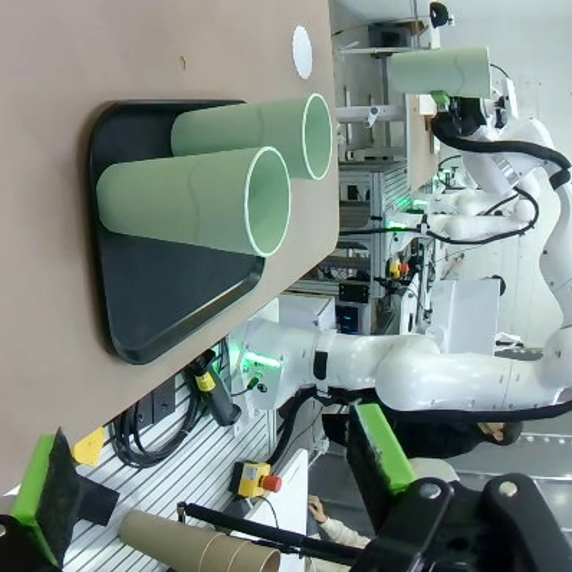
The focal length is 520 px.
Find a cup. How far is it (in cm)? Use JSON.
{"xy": [296, 127], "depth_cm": 47.0}
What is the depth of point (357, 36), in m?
4.28
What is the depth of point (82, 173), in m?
0.45
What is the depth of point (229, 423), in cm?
94.0
